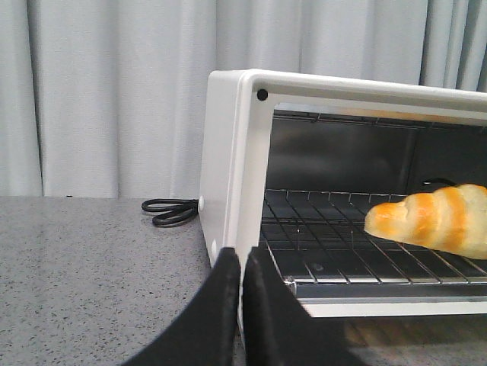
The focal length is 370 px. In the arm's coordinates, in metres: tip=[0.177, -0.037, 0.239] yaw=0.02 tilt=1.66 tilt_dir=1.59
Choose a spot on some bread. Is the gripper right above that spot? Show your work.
Bread: at (445, 220)
Where the gripper would land: below the image
Gap right in the image ≈ 0.158 m
Gap up in the image ≈ 0.165 m
Image right, in the arm's axes = (cos(yaw), sin(yaw)) = (cos(0.02), sin(0.02)) = (1.000, 0.020)
Image up, in the arm's axes = (-sin(yaw), cos(yaw)) = (-0.020, 1.000)
Move = gap right · image right + gap up · image up = 0.158 · (1.000, 0.020) + 0.165 · (-0.020, 1.000) = (0.155, 0.168) m
New position = tip + move = (0.177, -0.037) + (0.155, 0.168) = (0.332, 0.131) m
Distance to move = √(0.155² + 0.168²) = 0.229 m
Lined up (within 0.02 m)? 0.229 ≥ 0.02, so no
